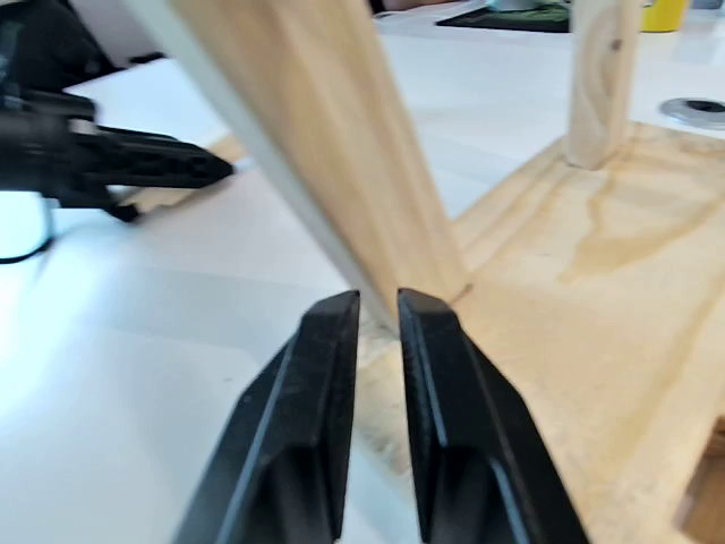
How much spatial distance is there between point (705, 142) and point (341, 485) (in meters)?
0.263

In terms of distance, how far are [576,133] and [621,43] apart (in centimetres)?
4.2

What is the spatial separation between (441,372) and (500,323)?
72mm

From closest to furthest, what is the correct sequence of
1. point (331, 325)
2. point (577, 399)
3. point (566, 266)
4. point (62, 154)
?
1. point (331, 325)
2. point (577, 399)
3. point (566, 266)
4. point (62, 154)

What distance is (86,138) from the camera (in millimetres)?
220

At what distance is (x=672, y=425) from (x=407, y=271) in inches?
3.41

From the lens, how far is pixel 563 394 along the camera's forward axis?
4.07 inches

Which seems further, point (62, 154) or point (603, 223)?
point (62, 154)

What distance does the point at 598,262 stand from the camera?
5.52 inches

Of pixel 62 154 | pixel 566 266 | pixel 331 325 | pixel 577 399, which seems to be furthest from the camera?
pixel 62 154

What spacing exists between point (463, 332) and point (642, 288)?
0.099 meters

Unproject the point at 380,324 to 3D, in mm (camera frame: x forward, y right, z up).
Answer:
(132, 5, -14)

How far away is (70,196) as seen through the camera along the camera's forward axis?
0.228 meters

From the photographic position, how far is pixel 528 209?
173mm

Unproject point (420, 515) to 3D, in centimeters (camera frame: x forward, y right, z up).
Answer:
(6.4, 1.0, -4.2)

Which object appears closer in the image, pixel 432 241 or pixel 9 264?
pixel 432 241

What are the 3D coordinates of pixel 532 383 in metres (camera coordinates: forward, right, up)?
(0.107, 0.052, -0.030)

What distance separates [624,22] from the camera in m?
0.160

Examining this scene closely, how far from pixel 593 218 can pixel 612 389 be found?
0.300 ft

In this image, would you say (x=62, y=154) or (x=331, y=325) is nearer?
(x=331, y=325)

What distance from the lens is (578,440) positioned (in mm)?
95

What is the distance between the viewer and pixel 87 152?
223 millimetres

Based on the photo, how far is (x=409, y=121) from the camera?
0.370 feet
